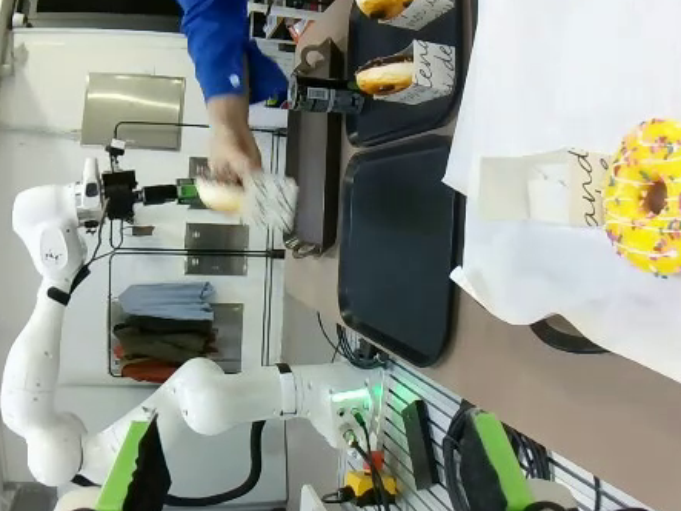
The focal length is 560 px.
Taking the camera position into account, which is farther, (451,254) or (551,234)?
(451,254)

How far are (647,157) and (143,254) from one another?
465.5cm

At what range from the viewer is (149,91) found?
4.48 m

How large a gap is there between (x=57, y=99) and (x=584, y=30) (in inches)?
187.94

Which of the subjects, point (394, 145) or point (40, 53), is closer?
point (394, 145)

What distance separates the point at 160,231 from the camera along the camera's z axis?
460.5 cm

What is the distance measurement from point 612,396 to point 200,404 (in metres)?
0.83

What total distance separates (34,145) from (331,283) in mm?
4199

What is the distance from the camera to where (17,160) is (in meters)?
4.10

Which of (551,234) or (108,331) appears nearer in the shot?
(551,234)

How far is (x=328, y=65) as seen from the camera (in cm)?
102.3

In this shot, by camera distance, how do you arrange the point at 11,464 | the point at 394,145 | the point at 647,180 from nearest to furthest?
the point at 647,180 → the point at 394,145 → the point at 11,464

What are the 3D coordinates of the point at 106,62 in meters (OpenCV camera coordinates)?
(-2.003, -1.698, 4.344)

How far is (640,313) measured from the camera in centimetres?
33.2

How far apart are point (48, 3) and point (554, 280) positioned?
208.57 inches

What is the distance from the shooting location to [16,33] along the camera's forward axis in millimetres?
4050

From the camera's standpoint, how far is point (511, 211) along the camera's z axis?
0.45 meters

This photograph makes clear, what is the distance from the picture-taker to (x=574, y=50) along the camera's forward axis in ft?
1.27

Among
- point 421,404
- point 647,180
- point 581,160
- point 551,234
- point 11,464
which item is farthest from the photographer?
point 11,464

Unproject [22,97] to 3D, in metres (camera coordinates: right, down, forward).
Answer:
(-2.702, -1.381, 4.097)

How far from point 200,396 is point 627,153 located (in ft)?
2.98

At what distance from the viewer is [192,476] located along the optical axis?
449.0 centimetres

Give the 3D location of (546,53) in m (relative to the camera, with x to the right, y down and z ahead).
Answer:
(0.170, -0.165, 0.415)
